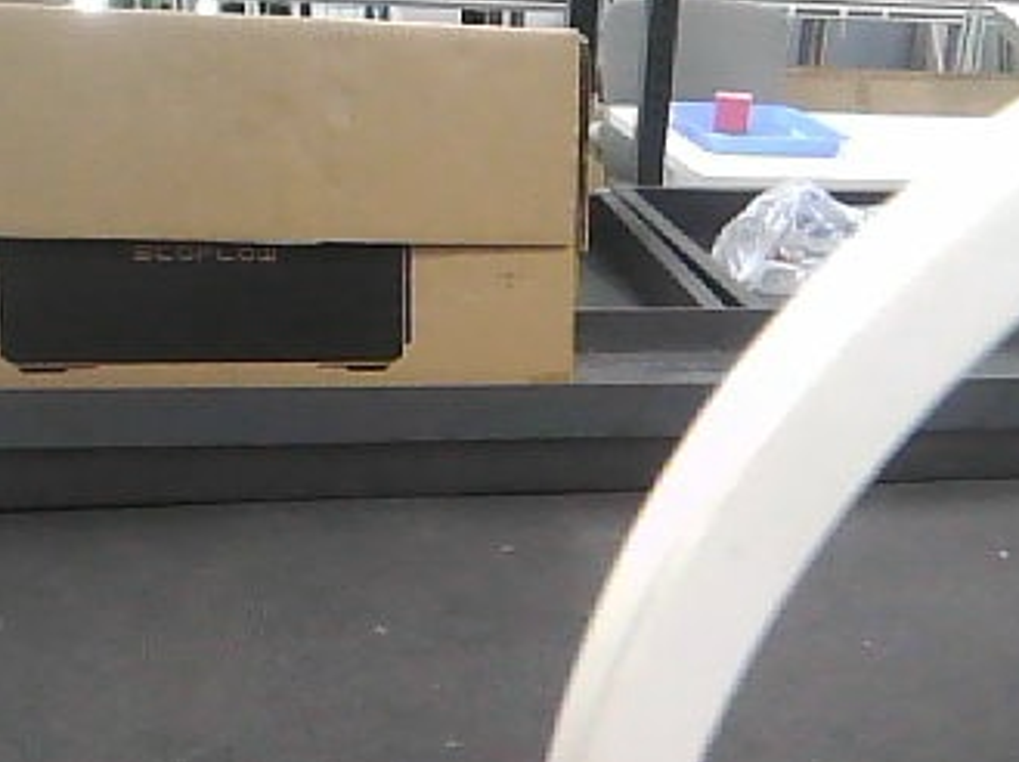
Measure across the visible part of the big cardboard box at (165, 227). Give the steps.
Physical size ≈ 21.1 cm
Endpoints: (165, 13), (165, 382)
Size in the image = 382 − 13 = 369 px
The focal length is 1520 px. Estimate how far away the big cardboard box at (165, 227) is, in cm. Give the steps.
Distance from the camera = focal length × physical size / size in the image = 1520 × 21.1 / 369 = 86.9 cm
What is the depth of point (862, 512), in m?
0.986
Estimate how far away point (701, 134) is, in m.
2.287
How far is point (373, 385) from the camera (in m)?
0.919
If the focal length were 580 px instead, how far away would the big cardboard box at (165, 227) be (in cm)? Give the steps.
Distance from the camera = focal length × physical size / size in the image = 580 × 21.1 / 369 = 33.2 cm
